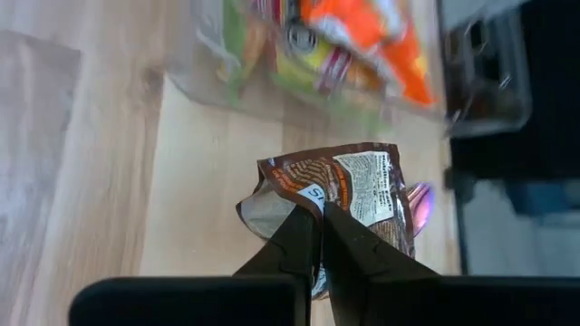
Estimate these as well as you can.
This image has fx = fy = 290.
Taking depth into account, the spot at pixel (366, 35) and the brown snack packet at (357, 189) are 9.7 cm apart.
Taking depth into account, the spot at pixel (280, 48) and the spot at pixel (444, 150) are 24.8 cm apart.
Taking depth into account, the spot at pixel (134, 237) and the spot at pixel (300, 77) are 13.8 cm apart.
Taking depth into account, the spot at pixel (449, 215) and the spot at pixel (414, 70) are 19.7 cm apart.
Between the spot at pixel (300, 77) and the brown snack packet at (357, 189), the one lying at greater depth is the spot at pixel (300, 77).
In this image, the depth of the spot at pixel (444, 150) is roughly 33.9 cm.
